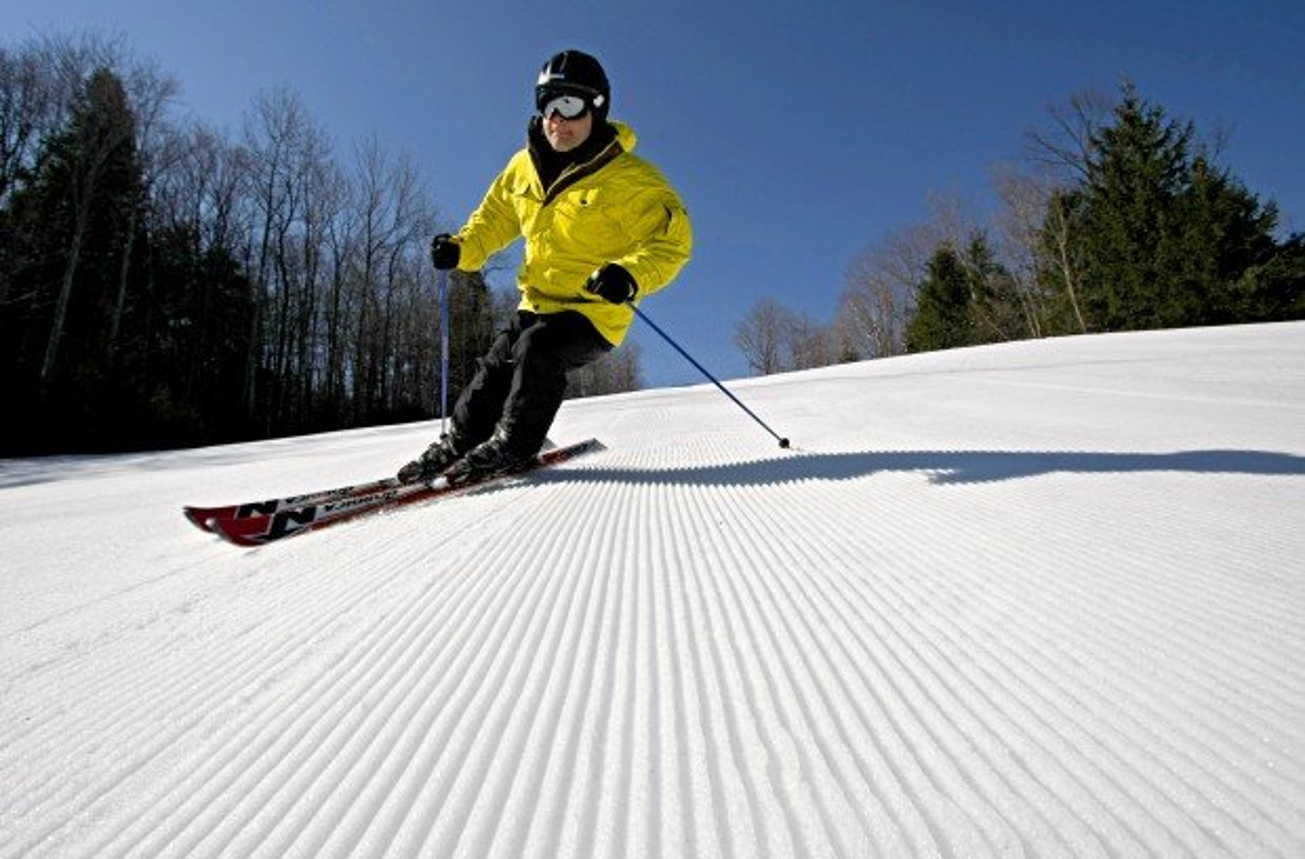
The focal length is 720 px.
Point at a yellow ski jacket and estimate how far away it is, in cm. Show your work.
Pixel: (584, 230)
Edges: (455, 236), (689, 228)
Size in pixels = sqrt((689 - 455)^2 + (236 - 228)^2) = 234 px
Physical size ≈ 87.6 cm
Distance = focal length * physical size / size in pixels = 720 * 87.6 / 234 = 269.5 cm
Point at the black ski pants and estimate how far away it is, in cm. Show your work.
Pixel: (525, 377)
Edges: (466, 445), (584, 316)
Size in pixels = sqrt((584 - 466)^2 + (445 - 316)^2) = 175 px
Physical size ≈ 64.8 cm
Distance = focal length * physical size / size in pixels = 720 * 64.8 / 175 = 266.6 cm
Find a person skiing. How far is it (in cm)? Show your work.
Pixel: (563, 266)
Edges: (478, 476), (605, 72)
Size in pixels = sqrt((605 - 478)^2 + (476 - 72)^2) = 423 px
Physical size ≈ 158.5 cm
Distance = focal length * physical size / size in pixels = 720 * 158.5 / 423 = 269.8 cm
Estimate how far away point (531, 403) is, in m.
2.563
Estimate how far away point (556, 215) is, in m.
2.676
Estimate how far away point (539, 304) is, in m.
2.777
